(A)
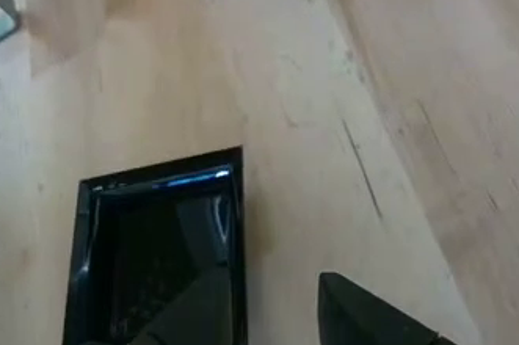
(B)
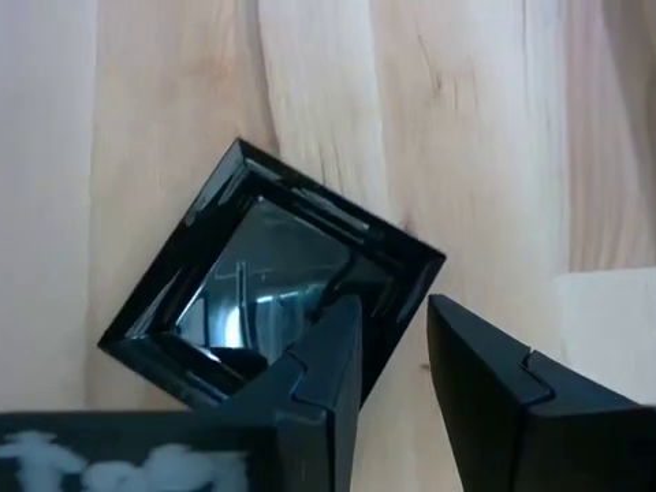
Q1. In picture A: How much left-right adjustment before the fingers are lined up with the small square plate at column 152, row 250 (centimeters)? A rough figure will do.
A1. 4 left

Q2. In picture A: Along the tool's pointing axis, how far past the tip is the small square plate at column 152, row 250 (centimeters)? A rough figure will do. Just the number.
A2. 6

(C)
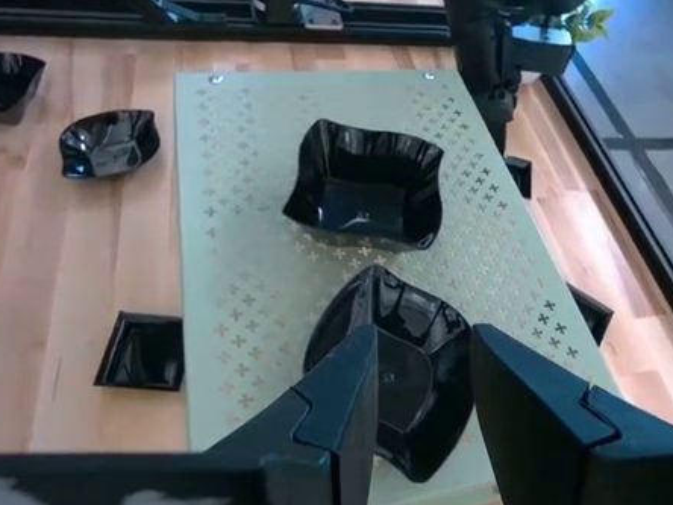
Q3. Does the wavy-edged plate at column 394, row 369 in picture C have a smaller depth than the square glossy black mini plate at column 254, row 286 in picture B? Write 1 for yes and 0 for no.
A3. 0

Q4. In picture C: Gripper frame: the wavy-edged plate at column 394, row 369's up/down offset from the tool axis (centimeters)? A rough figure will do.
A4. 8 down

